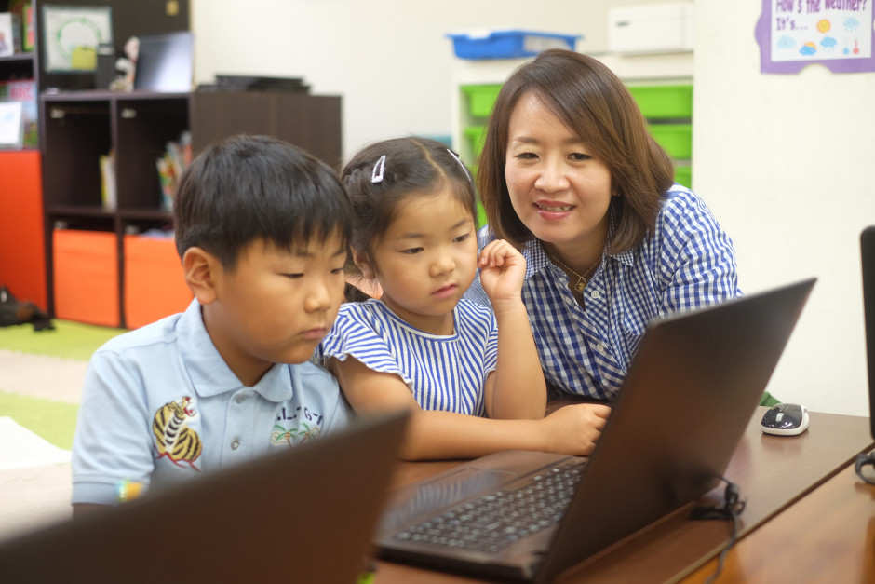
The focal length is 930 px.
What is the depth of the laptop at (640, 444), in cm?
72.2
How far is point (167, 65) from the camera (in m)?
4.336
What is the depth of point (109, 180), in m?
4.578
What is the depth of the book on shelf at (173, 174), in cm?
435.2
